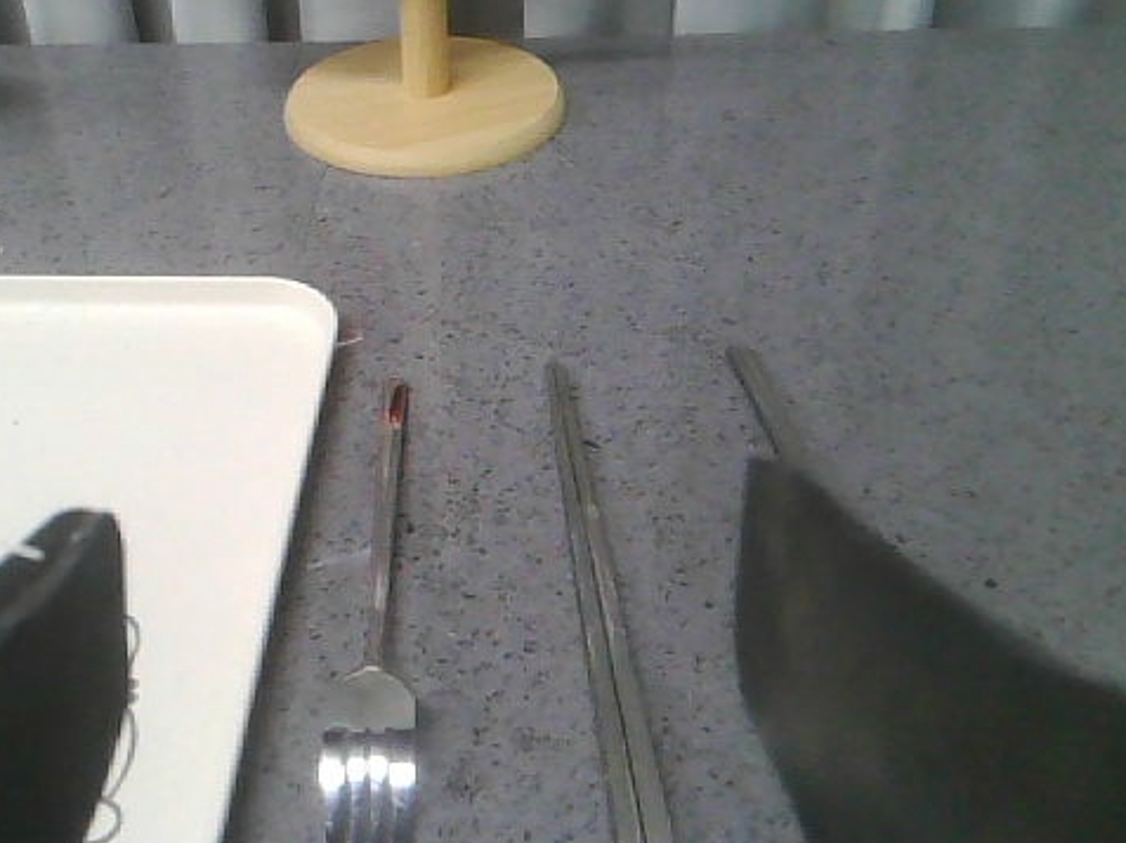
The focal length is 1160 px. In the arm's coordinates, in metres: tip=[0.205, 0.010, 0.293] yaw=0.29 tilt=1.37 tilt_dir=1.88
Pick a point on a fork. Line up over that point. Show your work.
Fork: pixel (367, 766)
Spot straight below the gripper: below the image
Offset right in the image ≈ -0.034 m
Offset up in the image ≈ 0.103 m
Image right, in the arm's axes = (cos(yaw), sin(yaw)) = (cos(0.29), sin(0.29)) = (0.958, 0.286)
Image up, in the arm's axes = (-sin(yaw), cos(yaw)) = (-0.286, 0.958)
Move = offset right × image right + offset up × image up = -0.034 × (0.958, 0.286) + 0.103 × (-0.286, 0.958) = (-0.062, 0.089) m
New position = tip + move = (0.205, 0.010) + (-0.062, 0.089) = (0.143, 0.099) m
Distance to move = √((-0.062)² + 0.089²) = 0.108 m
Already lined up (within 0.02 m)? 0.108 ≥ 0.02, so no
